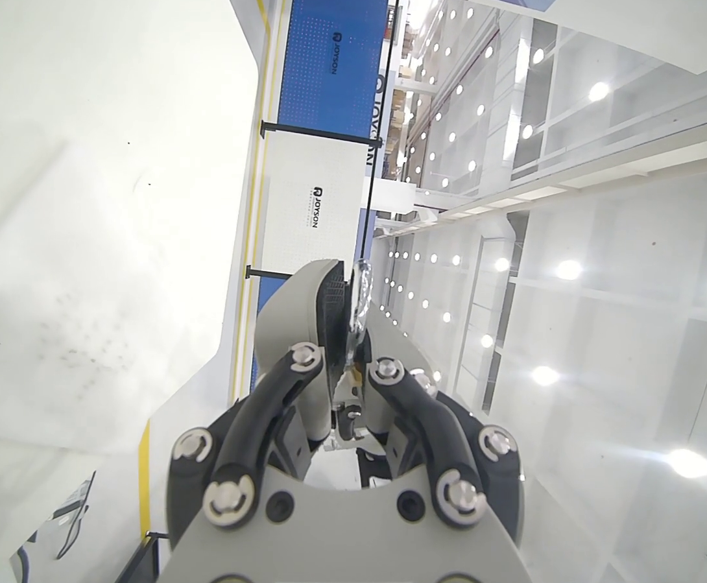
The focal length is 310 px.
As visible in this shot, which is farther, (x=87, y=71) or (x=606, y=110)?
(x=606, y=110)

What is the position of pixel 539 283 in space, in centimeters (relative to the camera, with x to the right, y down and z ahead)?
(509.6, -21.4, 835.6)

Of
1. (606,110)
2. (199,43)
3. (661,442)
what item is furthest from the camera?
(606,110)

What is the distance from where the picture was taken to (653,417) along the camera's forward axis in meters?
5.253

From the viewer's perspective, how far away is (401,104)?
11.824m

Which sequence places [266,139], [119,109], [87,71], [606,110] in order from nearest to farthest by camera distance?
[87,71], [119,109], [266,139], [606,110]

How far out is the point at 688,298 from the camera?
18.209ft

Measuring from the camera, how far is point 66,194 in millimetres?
226

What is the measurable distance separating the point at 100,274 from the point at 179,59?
257 millimetres

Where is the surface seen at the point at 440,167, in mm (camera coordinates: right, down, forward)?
(3272, -4680, 11660)

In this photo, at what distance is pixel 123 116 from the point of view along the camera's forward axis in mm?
272

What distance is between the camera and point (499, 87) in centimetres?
922.4

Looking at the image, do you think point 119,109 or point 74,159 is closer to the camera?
point 74,159

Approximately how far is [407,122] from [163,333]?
13.569 meters

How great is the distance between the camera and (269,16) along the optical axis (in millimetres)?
2624

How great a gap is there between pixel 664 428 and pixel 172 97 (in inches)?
313.27

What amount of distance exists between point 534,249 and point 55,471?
10194 mm

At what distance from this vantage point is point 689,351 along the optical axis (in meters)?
5.495

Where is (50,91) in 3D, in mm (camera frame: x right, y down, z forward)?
(-206, -136, 193)

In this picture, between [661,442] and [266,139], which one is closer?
[266,139]

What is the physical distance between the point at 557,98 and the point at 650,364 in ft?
22.404

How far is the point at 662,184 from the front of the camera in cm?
584.2

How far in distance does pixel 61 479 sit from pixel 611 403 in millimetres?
8075
